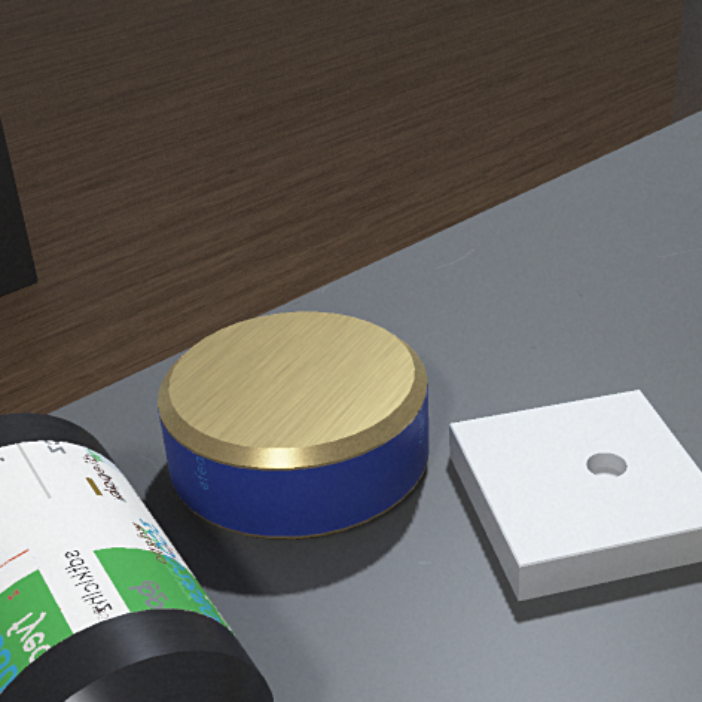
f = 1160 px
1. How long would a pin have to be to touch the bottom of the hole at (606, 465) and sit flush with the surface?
0.6 centimetres
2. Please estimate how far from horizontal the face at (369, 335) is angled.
0 degrees
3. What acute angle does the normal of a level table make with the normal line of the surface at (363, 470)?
90 degrees
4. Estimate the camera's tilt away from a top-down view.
57 degrees
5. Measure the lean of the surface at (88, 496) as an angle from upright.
62 degrees
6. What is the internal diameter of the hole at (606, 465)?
1.3 centimetres
